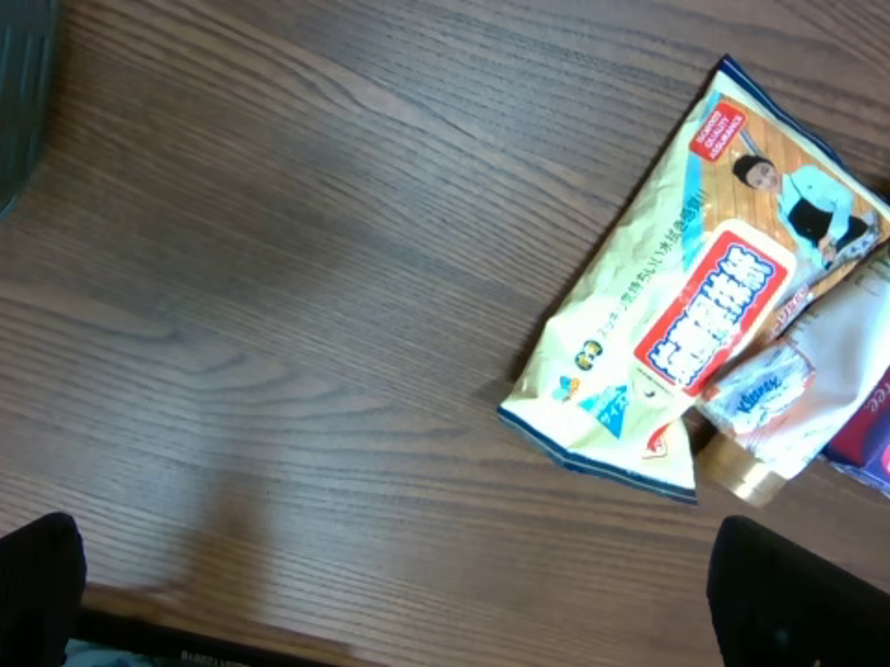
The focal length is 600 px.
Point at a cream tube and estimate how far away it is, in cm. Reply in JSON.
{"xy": [779, 406], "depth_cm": 35.0}
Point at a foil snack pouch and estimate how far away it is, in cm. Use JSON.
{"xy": [750, 225], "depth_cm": 33.4}
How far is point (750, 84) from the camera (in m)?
0.325
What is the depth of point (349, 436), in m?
0.369
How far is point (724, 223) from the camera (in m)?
0.336
